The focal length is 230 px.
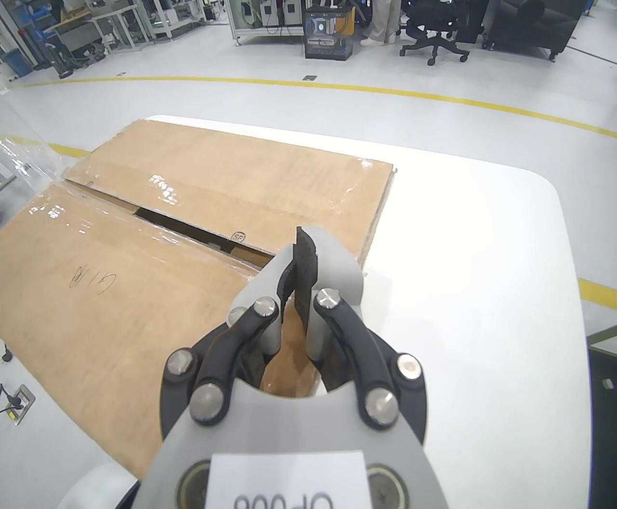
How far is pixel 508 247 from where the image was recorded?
29.7cm

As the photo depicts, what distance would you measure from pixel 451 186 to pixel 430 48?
2.913m

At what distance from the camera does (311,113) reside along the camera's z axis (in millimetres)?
1737

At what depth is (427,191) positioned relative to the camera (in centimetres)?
37.2

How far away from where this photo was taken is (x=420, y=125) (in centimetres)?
150.6

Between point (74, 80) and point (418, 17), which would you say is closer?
point (418, 17)

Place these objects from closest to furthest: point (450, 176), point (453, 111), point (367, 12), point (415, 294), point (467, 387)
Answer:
point (467, 387) → point (415, 294) → point (450, 176) → point (453, 111) → point (367, 12)

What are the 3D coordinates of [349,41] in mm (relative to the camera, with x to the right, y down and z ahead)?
(534, -2024, 2166)

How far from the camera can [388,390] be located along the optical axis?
0.059 meters

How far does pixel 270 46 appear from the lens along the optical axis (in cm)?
274.7

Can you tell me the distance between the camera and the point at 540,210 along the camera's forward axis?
0.321 m

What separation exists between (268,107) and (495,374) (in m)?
2.115

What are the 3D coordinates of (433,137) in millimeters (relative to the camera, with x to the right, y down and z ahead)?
(878, -696, 1419)

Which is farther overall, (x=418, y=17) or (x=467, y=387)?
(x=418, y=17)

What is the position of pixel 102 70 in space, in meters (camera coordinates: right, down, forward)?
(-2.864, -2.634, 3.215)

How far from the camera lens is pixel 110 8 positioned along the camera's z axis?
3.244 metres

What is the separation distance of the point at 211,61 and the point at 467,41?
2.876m

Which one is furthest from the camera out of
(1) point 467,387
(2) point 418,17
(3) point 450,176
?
(2) point 418,17

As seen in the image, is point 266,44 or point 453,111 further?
point 266,44

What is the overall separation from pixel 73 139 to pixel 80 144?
19.2cm

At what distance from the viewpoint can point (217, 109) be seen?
1.949m

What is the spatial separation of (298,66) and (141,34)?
339.8 cm

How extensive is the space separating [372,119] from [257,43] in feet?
7.737
